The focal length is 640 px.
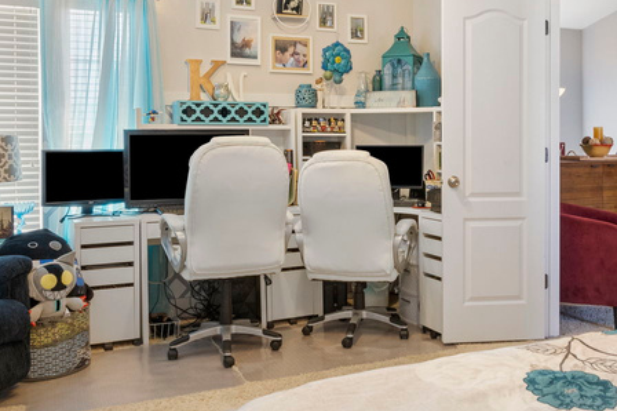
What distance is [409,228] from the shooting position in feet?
12.6

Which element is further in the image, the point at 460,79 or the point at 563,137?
the point at 563,137

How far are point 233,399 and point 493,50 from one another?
88.6 inches

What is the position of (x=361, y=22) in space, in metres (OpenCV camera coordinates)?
(0.43, -1.43, 4.88)

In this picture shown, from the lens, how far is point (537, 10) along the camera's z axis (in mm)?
3467

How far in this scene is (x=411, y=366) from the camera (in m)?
1.24

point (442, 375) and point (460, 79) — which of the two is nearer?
point (442, 375)

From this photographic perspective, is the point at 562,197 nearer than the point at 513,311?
No

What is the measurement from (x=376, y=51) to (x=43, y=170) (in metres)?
2.50

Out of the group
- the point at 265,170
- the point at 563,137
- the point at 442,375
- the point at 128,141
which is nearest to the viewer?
the point at 442,375

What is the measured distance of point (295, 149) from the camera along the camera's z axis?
465 cm

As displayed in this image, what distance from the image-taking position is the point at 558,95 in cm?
353

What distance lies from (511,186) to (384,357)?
1.17m

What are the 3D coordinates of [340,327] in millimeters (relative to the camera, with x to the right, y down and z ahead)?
(224, 743, 4099)

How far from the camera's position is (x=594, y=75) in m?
6.99

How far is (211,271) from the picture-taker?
138 inches

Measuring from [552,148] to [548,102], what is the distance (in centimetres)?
26

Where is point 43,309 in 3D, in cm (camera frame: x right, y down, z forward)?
(-125, 48, 334)

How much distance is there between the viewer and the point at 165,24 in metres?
4.42

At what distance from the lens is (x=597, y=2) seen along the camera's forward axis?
639 centimetres

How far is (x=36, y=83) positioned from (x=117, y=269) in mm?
1380

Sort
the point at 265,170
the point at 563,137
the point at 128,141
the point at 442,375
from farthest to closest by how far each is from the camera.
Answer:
the point at 563,137, the point at 128,141, the point at 265,170, the point at 442,375

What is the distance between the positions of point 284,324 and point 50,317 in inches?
55.8
